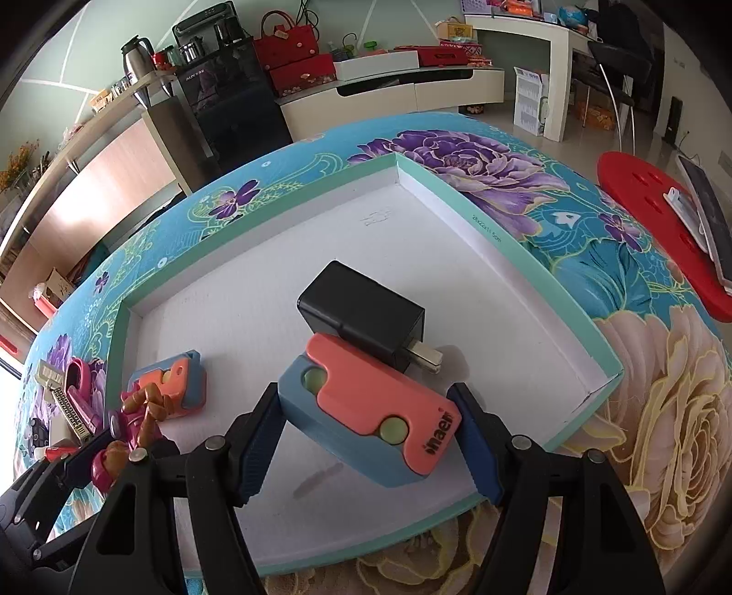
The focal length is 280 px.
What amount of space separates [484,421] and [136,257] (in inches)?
15.68

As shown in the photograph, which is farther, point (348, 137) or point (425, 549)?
point (348, 137)

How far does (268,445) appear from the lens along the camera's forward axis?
89mm

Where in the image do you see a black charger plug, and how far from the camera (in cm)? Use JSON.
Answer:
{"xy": [366, 321], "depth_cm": 11.3}

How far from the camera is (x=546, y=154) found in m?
0.23

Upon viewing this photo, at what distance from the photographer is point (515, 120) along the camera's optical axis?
1.16m

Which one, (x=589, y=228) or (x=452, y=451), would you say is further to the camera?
(x=589, y=228)

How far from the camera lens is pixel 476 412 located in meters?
0.09

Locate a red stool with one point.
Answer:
(664, 220)

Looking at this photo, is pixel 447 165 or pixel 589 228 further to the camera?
pixel 447 165

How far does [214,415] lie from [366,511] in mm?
103

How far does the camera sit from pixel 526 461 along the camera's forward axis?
6.3 cm

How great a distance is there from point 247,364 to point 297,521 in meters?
0.10

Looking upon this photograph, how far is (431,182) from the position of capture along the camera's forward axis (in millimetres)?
185

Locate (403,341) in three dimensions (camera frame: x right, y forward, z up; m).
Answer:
(0.015, 0.107, -0.010)

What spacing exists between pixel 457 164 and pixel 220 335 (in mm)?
252

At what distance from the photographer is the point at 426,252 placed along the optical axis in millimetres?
177

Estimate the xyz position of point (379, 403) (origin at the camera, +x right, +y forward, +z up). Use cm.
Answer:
(0.5, 9.7, -3.2)

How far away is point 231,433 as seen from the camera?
0.08 metres
